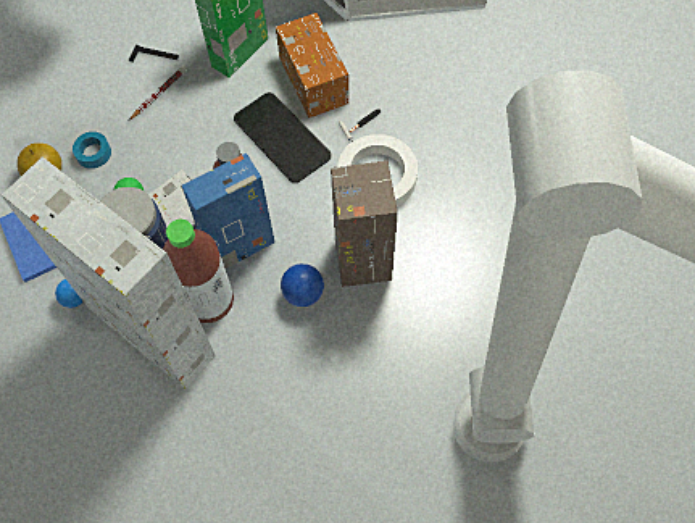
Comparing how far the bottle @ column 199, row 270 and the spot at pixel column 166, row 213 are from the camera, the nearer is the bottle @ column 199, row 270.
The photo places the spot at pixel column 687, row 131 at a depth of 1.212m.
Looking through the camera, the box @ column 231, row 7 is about 1.162m away.
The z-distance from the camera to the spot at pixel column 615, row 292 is 1.108m.
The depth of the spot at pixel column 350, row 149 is 1.180m.
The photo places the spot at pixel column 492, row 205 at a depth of 1.166m.
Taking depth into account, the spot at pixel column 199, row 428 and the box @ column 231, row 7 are 0.579m apart.
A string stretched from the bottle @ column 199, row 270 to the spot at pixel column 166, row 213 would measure 0.198m.
